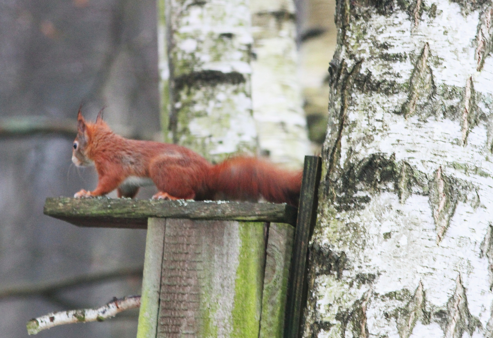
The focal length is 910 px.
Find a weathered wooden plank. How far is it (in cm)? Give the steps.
Location: (162, 209)
Endpoints: (45, 211), (296, 212)
Apparent span = √((296 − 45)² + (212 − 211)²) = 251 px
Actual span ≈ 33.6 cm
Distance = focal length × actual span / apparent span = 910 × 33.6 / 251 = 121.8 cm
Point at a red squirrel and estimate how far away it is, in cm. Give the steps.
Location: (176, 169)
Endpoints: (72, 151), (298, 191)
Apparent span = √((298 − 72)² + (191 − 151)²) = 230 px
Actual span ≈ 34.2 cm
Distance = focal length × actual span / apparent span = 910 × 34.2 / 230 = 135.3 cm
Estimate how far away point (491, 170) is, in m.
1.12
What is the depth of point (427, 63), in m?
1.12
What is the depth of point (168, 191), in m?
1.33
